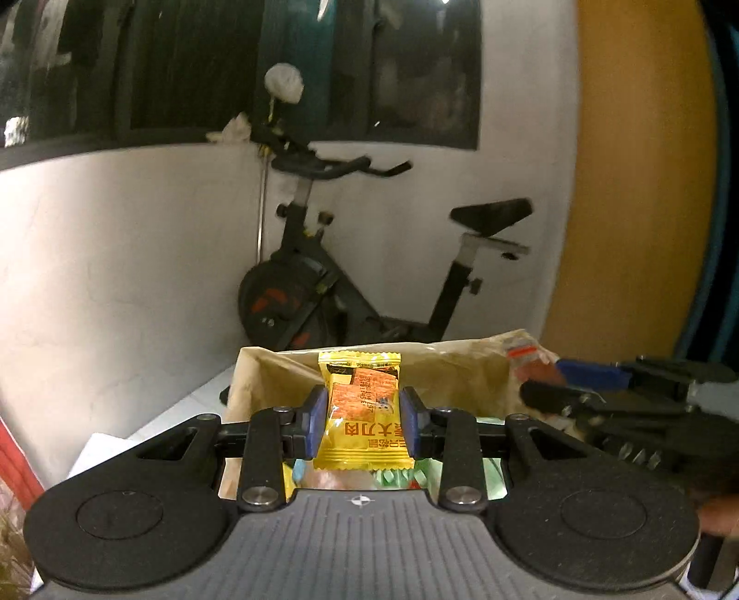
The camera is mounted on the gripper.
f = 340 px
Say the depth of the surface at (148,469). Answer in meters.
0.060 meters.
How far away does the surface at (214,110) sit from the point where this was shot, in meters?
1.184 meters.
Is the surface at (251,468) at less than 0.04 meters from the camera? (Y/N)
N.
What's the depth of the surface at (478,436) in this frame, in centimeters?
8.5 centimeters.
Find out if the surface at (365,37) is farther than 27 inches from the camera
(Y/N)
Y.
